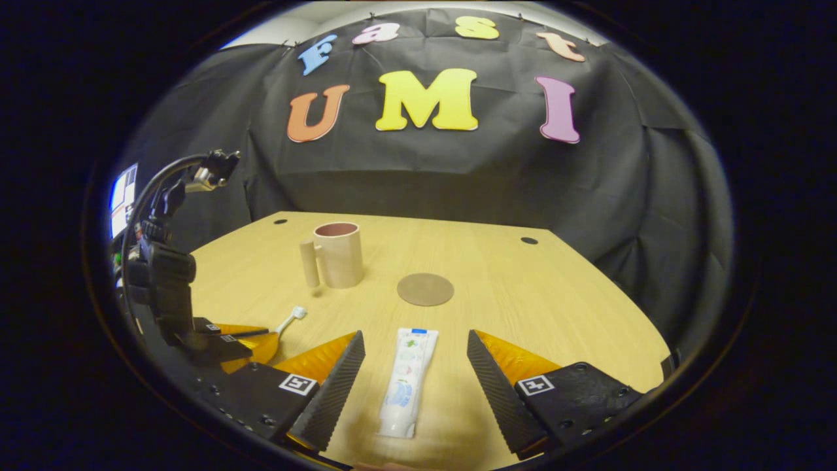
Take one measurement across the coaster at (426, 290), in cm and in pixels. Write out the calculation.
Actual size: about 9.2 cm
Edge pixels: (397, 289), (454, 289)
Size in the image = 454 - 397 = 57 px
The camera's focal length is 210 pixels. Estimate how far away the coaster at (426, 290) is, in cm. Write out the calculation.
Depth = focal length * actual size / size in the image = 210 * 9.2 / 57 = 33.9 cm
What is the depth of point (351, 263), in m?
0.319
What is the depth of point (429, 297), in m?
0.311
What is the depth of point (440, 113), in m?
0.595
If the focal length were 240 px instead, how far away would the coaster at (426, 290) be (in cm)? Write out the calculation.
Depth = focal length * actual size / size in the image = 240 * 9.2 / 57 = 38.7 cm
